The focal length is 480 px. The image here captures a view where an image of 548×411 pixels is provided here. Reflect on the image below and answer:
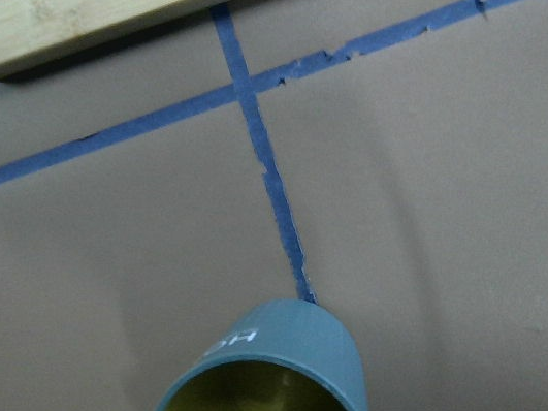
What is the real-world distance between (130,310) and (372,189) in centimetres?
15.2

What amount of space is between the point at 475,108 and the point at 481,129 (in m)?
0.011

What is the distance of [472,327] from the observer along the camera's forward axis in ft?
0.818

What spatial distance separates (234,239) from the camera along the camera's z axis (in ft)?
0.864

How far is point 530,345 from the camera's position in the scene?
24.6 centimetres

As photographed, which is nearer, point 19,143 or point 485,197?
point 485,197

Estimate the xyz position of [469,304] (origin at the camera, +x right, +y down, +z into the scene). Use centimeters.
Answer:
(10.1, 5.1, 24.9)

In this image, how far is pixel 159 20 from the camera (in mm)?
260

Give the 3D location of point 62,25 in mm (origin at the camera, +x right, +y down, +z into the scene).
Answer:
(-115, -98, 257)

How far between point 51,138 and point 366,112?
18.1cm

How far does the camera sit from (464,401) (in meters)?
0.251

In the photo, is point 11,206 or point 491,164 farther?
point 11,206

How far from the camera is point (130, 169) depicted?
270mm

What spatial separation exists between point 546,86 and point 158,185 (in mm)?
208

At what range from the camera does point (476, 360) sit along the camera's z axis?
25.0cm

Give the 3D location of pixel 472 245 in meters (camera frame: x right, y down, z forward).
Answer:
(0.102, 0.020, 0.248)

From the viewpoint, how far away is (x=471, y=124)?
0.246m

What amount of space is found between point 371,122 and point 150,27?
0.133 m

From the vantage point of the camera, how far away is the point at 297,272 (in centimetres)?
26.0

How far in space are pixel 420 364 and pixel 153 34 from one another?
0.230 meters

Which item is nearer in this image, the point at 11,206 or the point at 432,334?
the point at 432,334
